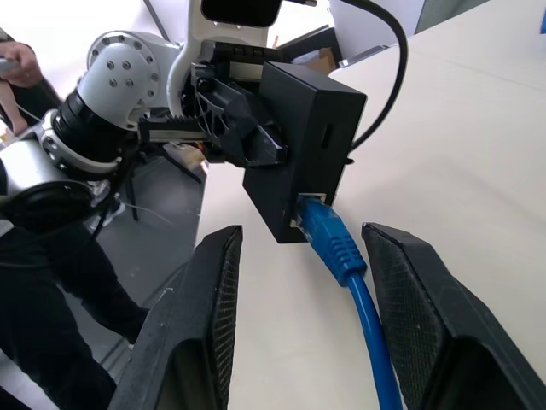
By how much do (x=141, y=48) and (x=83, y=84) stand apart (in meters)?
0.053

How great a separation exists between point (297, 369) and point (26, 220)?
23.4 centimetres

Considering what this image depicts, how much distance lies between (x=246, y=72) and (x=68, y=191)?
0.188 m

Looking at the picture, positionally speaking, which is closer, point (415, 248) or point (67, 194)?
point (415, 248)

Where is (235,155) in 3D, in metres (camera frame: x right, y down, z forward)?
(-0.013, -0.020, 0.140)

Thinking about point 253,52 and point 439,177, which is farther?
point 439,177

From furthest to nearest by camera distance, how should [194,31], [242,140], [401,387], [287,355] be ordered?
1. [287,355]
2. [194,31]
3. [242,140]
4. [401,387]

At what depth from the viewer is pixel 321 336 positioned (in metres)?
0.221

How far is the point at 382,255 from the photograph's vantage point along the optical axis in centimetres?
9.2

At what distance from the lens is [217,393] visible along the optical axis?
64mm

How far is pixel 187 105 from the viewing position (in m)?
0.190

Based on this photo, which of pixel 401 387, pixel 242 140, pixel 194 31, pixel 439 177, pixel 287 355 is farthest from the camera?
pixel 439 177

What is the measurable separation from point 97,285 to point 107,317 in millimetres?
134

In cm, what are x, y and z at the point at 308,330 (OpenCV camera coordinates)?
(2.8, 8.6, 22.8)

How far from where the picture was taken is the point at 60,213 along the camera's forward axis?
10.79 inches

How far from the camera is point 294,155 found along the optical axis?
4.57 inches

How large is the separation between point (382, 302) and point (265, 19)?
0.159 m

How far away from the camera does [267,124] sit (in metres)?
0.122

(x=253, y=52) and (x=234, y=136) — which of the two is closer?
(x=234, y=136)

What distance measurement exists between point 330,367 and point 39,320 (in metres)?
0.801

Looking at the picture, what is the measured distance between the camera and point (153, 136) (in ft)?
0.555

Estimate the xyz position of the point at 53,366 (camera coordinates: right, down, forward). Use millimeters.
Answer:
(-507, 384, 786)

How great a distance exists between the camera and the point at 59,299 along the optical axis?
800 millimetres
